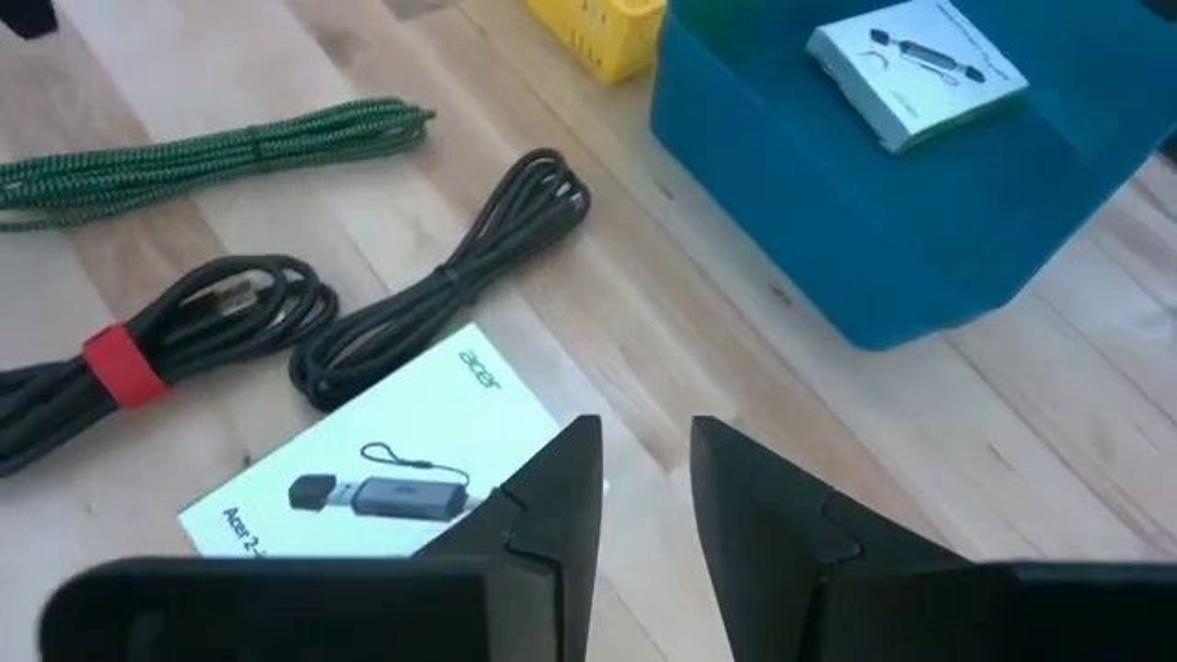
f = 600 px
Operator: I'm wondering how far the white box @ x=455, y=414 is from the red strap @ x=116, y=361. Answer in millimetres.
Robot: 110mm.
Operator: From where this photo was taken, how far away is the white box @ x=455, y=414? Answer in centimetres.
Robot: 21.7cm.
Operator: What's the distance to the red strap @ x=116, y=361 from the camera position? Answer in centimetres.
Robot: 19.3cm.
